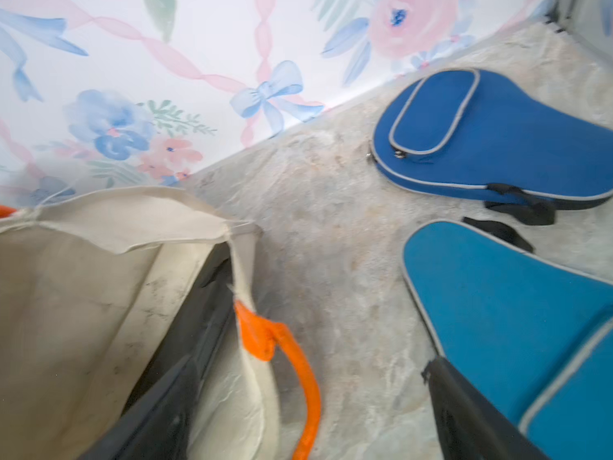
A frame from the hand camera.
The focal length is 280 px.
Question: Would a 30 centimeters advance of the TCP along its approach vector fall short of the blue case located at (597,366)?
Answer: nope

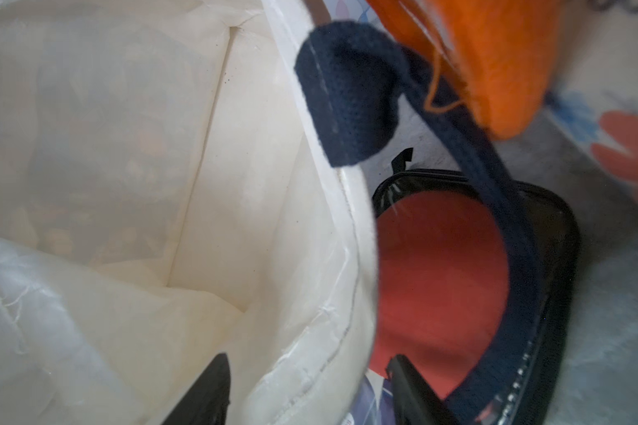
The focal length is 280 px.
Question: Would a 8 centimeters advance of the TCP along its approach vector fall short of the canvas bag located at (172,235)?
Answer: yep

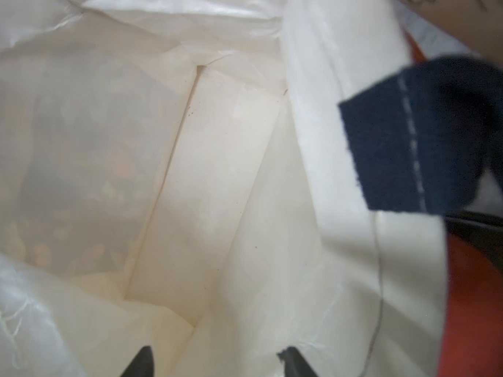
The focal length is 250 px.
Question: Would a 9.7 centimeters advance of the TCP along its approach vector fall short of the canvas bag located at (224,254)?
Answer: yep

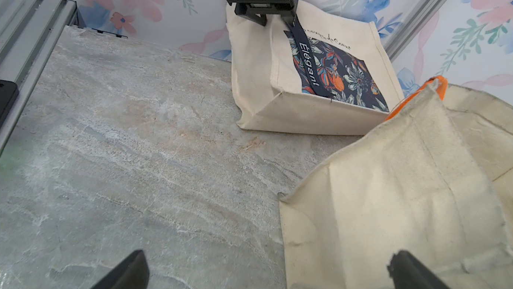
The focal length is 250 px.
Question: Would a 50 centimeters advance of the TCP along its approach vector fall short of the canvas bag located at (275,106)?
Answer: nope

